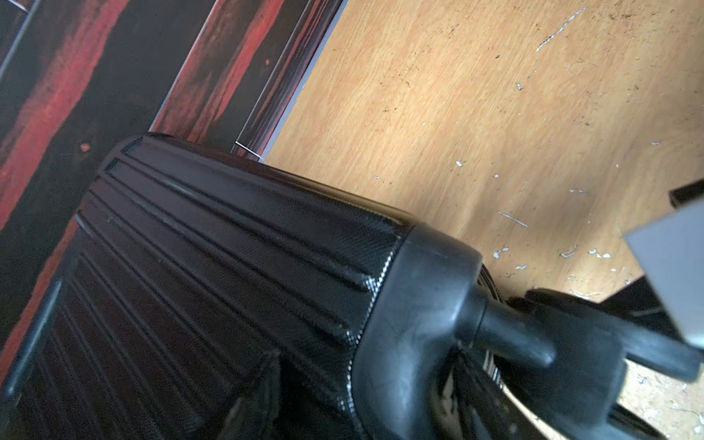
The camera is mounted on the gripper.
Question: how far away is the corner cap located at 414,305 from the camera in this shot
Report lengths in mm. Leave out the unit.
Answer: 82

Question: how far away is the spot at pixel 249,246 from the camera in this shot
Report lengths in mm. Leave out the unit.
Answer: 115

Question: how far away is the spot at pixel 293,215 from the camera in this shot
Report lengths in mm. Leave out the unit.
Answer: 109

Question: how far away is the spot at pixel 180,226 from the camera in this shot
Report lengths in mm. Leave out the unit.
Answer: 141

